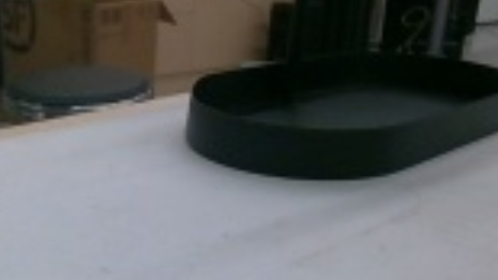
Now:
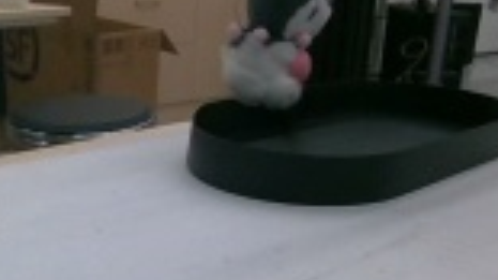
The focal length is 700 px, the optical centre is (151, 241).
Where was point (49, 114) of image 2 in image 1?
[46, 86]
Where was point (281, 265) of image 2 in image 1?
[281, 241]
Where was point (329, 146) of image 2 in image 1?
[330, 119]
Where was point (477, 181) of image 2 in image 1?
[479, 155]
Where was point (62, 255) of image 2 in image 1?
[59, 232]
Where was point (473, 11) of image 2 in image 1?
out of view
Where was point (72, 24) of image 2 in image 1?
out of view
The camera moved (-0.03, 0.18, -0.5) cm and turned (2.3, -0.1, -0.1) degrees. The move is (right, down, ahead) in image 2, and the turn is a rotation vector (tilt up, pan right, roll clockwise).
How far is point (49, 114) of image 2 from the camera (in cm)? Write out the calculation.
Same point in image 1: (46, 86)
Lens distortion: small
With the camera's turn undone = (46, 86) rotated by (-2.3, 0.1, 0.1) degrees = (48, 115)
Parallax in x = 48 - 49 = -1 px, too small to triangulate
Estimated depth ~ 146.7 cm
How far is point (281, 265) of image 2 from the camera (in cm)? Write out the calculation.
Same point in image 1: (281, 241)
Lens distortion: small
With the camera's turn undone = (281, 241) rotated by (-2.3, 0.1, 0.1) degrees = (282, 269)
Parallax in y = 269 - 265 = 4 px, too small to triangulate
Estimated depth ~ 33.2 cm
